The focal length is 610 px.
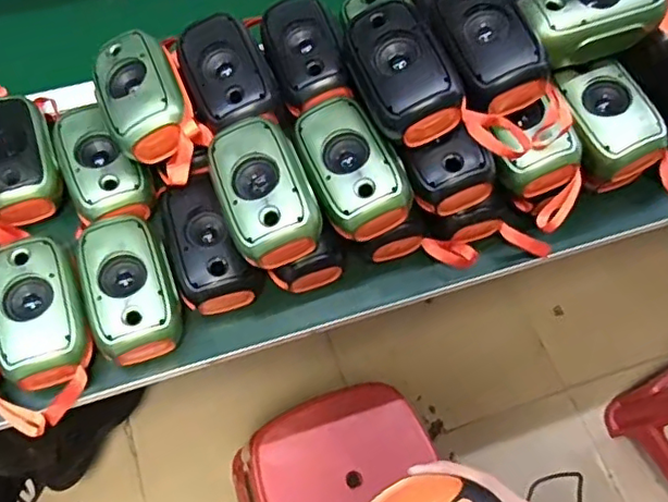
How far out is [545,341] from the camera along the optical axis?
5.507 feet

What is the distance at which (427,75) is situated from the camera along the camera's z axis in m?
0.636

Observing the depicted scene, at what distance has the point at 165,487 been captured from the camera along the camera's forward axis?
134.8 cm

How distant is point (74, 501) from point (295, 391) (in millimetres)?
534

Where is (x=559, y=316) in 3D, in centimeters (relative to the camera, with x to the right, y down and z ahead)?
(61.5, 17.9, 171.1)

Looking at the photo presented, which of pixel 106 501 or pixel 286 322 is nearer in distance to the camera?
pixel 286 322

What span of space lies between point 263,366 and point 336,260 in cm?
80.2

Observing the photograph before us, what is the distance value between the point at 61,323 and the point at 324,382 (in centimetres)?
92.3

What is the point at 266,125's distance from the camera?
67.0 centimetres

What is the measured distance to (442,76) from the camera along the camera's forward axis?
63.5 cm

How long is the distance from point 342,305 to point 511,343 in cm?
103.2

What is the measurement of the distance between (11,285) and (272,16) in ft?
1.441

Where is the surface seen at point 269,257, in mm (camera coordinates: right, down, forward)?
(-70, 7, 652)

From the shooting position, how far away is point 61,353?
2.037 ft

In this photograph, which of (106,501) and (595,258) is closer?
(106,501)

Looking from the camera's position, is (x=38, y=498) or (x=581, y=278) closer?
(x=38, y=498)

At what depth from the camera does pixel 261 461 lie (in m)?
0.952

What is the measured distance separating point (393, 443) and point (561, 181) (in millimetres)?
496

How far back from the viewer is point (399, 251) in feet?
2.458

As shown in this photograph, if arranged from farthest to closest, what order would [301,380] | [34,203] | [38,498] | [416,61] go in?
[301,380] → [38,498] → [34,203] → [416,61]

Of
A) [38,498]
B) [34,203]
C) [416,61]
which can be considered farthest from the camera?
[38,498]

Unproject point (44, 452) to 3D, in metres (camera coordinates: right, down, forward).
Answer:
(-0.509, 0.353, 1.046)

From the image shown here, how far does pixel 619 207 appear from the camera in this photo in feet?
3.015
